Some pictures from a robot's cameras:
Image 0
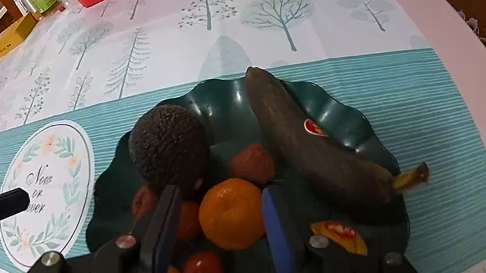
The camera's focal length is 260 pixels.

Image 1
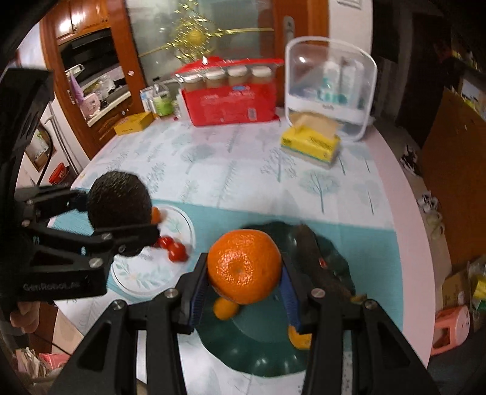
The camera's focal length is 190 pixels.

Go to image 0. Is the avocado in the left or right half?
left

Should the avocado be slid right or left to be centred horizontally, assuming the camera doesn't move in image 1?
right

